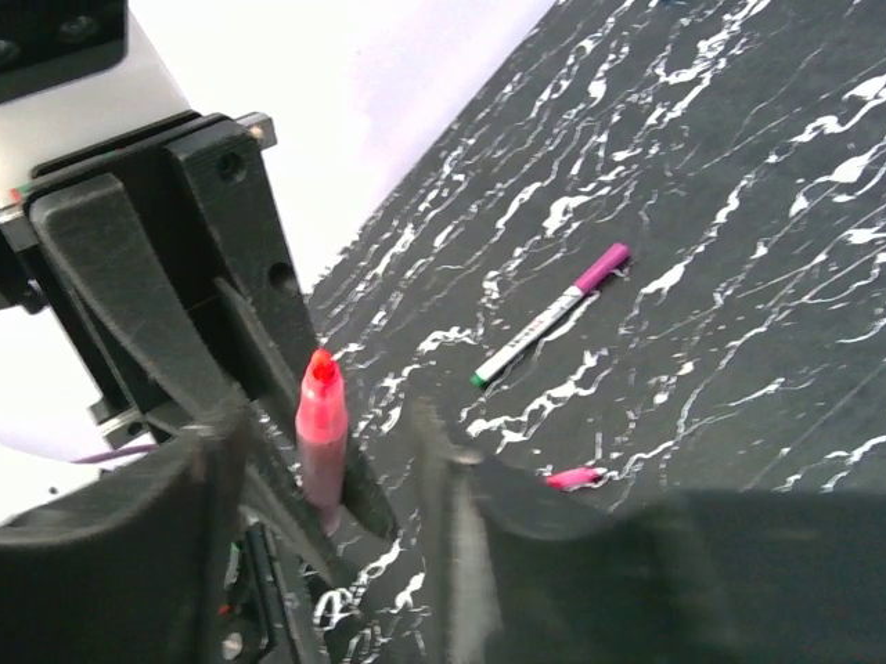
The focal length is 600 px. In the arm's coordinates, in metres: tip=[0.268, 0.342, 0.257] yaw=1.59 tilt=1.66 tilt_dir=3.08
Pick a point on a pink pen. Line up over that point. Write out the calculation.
Pink pen: at (323, 422)
Where the gripper would land: (696, 652)
Error right in the image ~ 0.011 m (measured parallel to the ground, though from here the point appears left of the landing spot)
Error up in the image ~ -0.017 m (measured parallel to the ground, though from here the point appears above the landing spot)
Image right, in the arm's axes = (cos(yaw), sin(yaw)) = (cos(1.59), sin(1.59)) = (-0.019, 1.000)
Image up, in the arm's axes = (-sin(yaw), cos(yaw)) = (-1.000, -0.019)
Move = error right * image right + error up * image up = 0.011 * (-0.019, 1.000) + (-0.017) * (-1.000, -0.019) = (0.017, 0.011) m
New position = tip + move = (0.268, 0.342) + (0.017, 0.011) = (0.285, 0.353) m
Distance to move = sqrt(0.017**2 + 0.011**2) = 0.02025 m
Lined up before the move (within 0.02 m)? 0.02025 >= 0.02, so no
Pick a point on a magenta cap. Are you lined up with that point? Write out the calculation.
Magenta cap: at (616, 255)
Where the gripper would land: (696, 652)
Error right in the image ~ 0.054 m (measured parallel to the ground, though from here the point appears left of the landing spot)
Error up in the image ~ 0.239 m
Image right, in the arm's axes = (cos(yaw), sin(yaw)) = (cos(1.59), sin(1.59)) = (-0.019, 1.000)
Image up, in the arm's axes = (-sin(yaw), cos(yaw)) = (-1.000, -0.019)
Move = error right * image right + error up * image up = 0.054 * (-0.019, 1.000) + 0.239 * (-1.000, -0.019) = (-0.240, 0.049) m
New position = tip + move = (0.268, 0.342) + (-0.240, 0.049) = (0.028, 0.391) m
Distance to move = sqrt((-0.240)**2 + 0.049**2) = 0.245 m
Lined up (within 0.02 m)? 0.245 >= 0.02, so no
